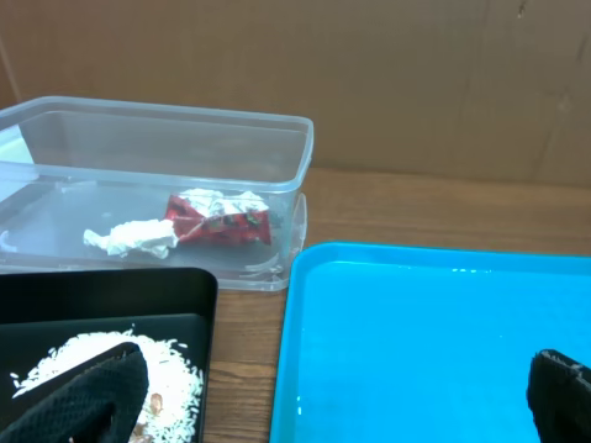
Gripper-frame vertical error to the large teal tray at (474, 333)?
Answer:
161 millimeters down.
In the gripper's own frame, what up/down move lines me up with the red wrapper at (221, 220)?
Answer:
77 millimeters down.
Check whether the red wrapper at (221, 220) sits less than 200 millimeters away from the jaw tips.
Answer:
No.
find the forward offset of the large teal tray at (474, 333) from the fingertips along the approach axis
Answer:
193 millimeters.
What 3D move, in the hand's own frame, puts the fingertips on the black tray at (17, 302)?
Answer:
247 millimeters to the left, 117 millimeters down, 175 millimeters forward.
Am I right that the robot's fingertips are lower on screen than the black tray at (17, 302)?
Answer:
Yes.
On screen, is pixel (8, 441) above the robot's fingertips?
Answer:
No.
